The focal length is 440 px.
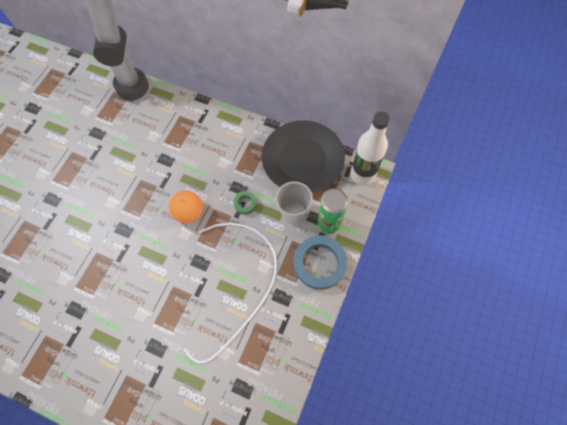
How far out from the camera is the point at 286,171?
1036 millimetres

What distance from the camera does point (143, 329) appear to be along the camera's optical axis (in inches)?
35.74

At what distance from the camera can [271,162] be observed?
3.401 feet

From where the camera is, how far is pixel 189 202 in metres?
0.942

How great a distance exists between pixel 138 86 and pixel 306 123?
0.434 m

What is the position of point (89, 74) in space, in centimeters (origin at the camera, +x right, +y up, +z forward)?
(-51.6, 36.7, 116.0)

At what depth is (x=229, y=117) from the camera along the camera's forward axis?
110.1cm

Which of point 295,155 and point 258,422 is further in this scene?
point 295,155

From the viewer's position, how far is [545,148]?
74.47 inches

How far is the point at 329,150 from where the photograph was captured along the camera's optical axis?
1051mm

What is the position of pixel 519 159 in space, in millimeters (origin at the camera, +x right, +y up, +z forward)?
(1015, 227, 1873)

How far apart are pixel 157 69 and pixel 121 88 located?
0.745 meters

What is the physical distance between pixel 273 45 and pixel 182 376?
1.002 m

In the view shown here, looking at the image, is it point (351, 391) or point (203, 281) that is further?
point (351, 391)

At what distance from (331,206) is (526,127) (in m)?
1.500

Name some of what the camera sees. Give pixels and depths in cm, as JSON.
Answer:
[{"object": "bottle", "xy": [370, 150], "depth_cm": 88.6}, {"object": "can", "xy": [332, 211], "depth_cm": 85.7}]

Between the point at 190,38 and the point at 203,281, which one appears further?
the point at 190,38

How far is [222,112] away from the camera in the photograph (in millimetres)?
1108
